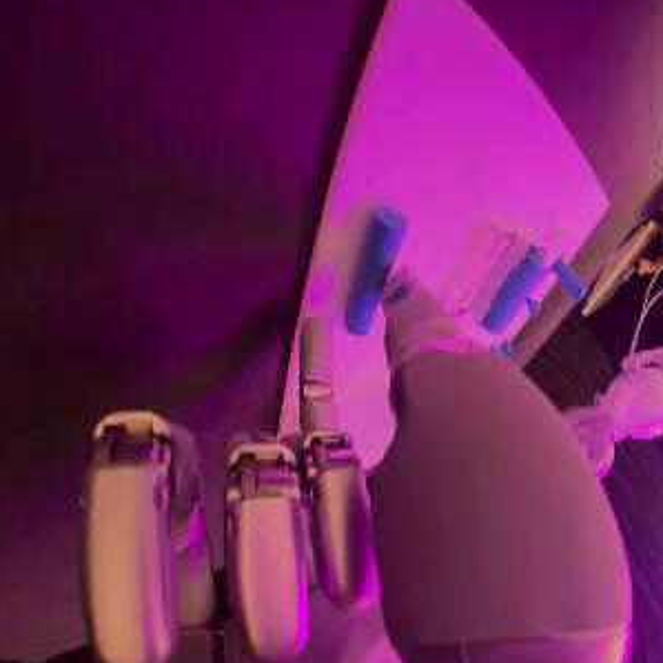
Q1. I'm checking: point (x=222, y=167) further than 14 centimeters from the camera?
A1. Nope

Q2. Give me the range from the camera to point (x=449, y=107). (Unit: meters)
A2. 0.106 meters

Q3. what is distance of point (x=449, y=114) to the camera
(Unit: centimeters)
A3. 10.8 centimeters

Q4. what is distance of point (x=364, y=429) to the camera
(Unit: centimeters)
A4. 26.0 centimeters

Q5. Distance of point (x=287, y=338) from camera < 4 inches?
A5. Nope

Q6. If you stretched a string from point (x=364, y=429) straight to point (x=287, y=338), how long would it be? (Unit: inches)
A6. 5.5 inches

